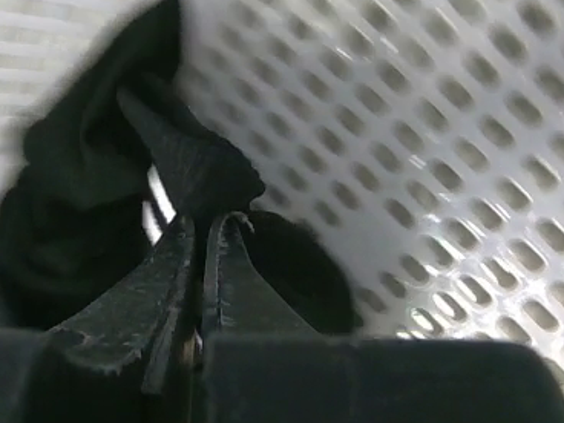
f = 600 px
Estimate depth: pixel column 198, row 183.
15.8 centimeters.

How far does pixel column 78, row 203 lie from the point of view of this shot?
18.8 centimeters.

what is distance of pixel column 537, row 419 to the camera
3.3 centimeters.

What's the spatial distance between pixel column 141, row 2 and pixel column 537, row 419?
17.7 centimeters.

